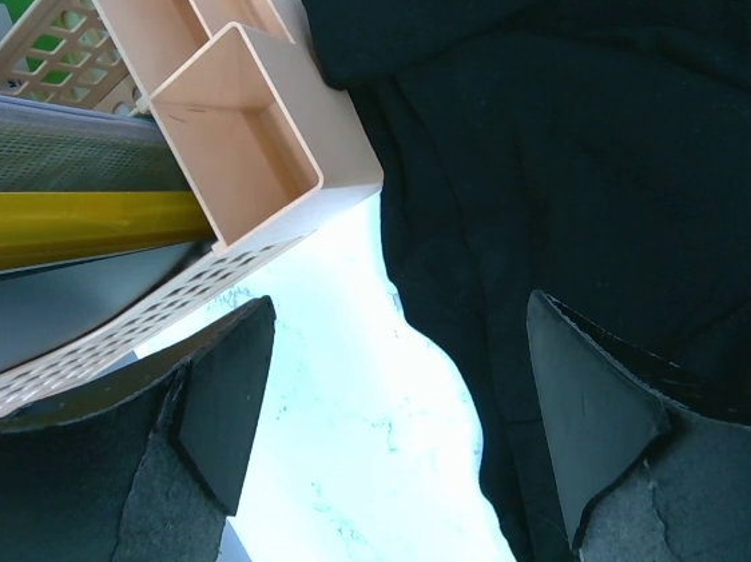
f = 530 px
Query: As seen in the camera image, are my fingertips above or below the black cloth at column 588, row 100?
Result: Below
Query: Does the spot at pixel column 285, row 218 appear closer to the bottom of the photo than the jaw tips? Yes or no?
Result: No
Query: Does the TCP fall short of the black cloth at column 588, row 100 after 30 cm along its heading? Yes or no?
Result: No
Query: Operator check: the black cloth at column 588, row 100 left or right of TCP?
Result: Right
